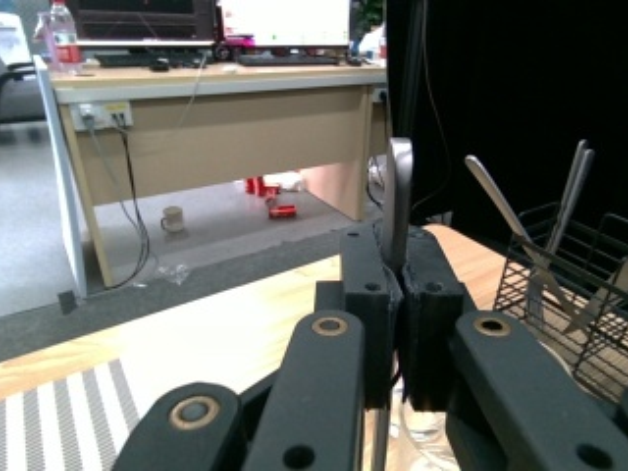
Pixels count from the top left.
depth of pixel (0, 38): 3.58 m.
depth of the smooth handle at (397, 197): 0.09 m.
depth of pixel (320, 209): 2.30 m.
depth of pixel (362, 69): 1.81 m.
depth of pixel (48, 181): 2.59 m.
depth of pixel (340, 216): 2.22 m.
